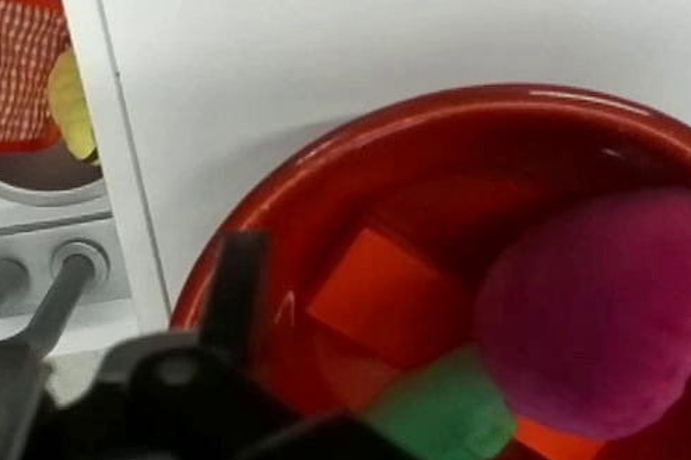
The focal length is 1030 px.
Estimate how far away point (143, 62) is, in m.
0.27
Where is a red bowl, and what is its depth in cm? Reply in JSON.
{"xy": [467, 161], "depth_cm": 27.0}
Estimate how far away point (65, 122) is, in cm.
66.4
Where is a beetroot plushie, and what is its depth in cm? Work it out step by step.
Position in the image: (617, 291)
Edges: (523, 415), (689, 192)
Size in the image = √((689 - 523)² + (415 - 192)²) = 278 px
Real size ≈ 6.5 cm
Depth = focal length · real size / size in the image = 1030 · 6.5 / 278 = 24.1 cm
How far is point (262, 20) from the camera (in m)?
0.27
